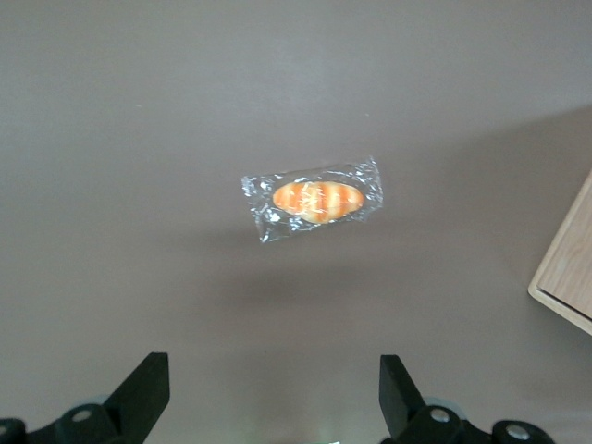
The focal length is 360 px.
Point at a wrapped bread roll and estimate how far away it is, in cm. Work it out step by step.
Pixel: (314, 199)
Endpoints: (274, 203), (363, 203)
Size in pixels = 363 - 274 = 89 px
Physical size ≈ 13.3 cm
Distance from the camera = focal length · physical size / size in pixels = 360 · 13.3 / 89 = 53.8 cm
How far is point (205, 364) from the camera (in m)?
0.590
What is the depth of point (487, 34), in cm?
49.9
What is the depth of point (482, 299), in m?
0.586
